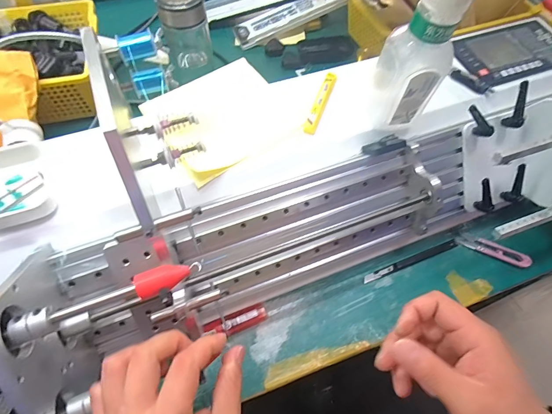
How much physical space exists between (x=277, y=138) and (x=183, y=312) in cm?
21.7

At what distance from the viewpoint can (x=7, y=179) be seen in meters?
0.35

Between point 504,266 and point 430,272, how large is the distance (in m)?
0.10

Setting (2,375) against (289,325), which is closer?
(2,375)

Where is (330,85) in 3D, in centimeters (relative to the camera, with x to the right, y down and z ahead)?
(6.9, -15.3, 42.6)

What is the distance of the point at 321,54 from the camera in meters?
0.67

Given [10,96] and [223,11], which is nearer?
[10,96]

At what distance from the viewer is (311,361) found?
1.314ft

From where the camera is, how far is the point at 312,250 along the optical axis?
39.7 centimetres

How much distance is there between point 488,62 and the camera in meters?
0.46

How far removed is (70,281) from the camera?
329mm

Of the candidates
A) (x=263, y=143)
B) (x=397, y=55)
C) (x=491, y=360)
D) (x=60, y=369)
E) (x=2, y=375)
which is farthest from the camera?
(x=263, y=143)

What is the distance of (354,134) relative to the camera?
408mm

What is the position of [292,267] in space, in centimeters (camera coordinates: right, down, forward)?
(2.0, 7.1, 39.5)

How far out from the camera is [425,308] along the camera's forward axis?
0.908ft

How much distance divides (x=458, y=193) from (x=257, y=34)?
0.49m

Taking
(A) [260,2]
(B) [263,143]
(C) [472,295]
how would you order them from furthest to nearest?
(A) [260,2]
(C) [472,295]
(B) [263,143]

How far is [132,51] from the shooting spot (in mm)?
302

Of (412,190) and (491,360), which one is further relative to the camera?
(412,190)

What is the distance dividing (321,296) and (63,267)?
0.29 meters

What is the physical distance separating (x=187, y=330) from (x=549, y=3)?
0.99 metres

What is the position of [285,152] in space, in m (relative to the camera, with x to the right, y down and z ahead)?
(0.011, -0.063, 0.397)

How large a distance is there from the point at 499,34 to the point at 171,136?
476 mm
